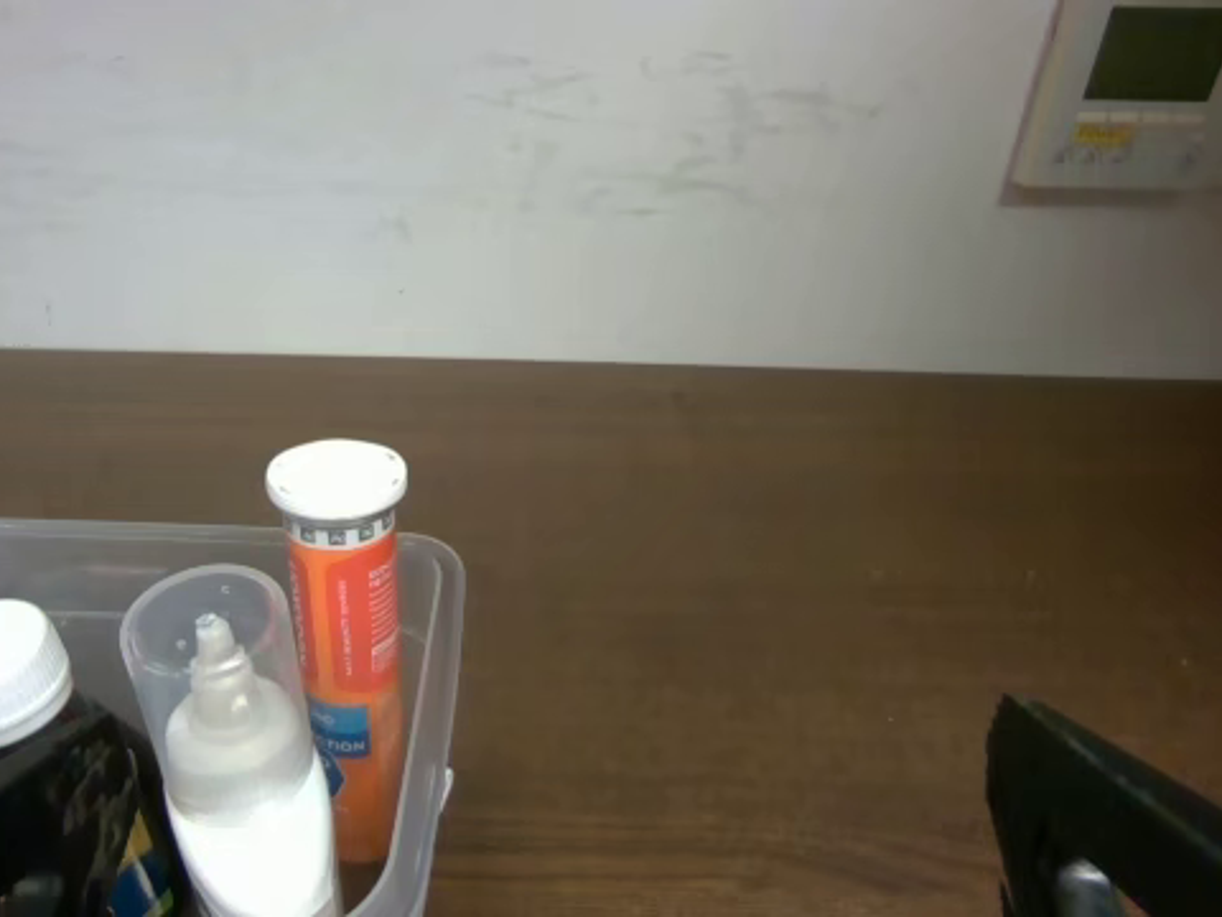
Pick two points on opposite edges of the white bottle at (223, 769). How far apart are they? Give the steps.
True span ≈ 2.9 cm
Edge pixels: (167, 775), (317, 761)
Apparent span = sqrt((317 - 167)^2 + (775 - 761)^2) = 151 px
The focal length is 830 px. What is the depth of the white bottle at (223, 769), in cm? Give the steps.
Depth = focal length * true span / apparent span = 830 * 2.9 / 151 = 15.9 cm
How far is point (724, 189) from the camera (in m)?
0.558
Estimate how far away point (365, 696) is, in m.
0.226
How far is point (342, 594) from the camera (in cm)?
20.7
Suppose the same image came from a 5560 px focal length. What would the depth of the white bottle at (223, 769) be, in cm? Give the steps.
Depth = focal length * true span / apparent span = 5560 * 2.9 / 151 = 106.8 cm
